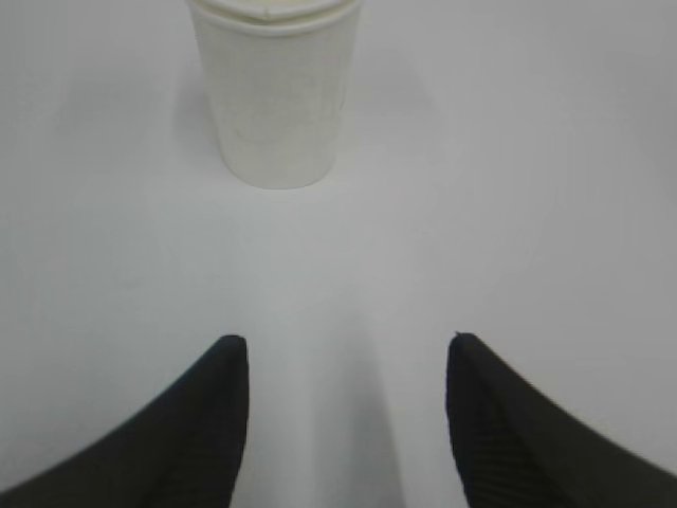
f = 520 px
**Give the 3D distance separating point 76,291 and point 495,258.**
16.1 cm

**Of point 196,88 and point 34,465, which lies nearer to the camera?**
point 34,465

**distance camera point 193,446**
8.2 cm

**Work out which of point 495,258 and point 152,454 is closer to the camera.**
point 152,454

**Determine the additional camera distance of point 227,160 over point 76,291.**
4.4 cm

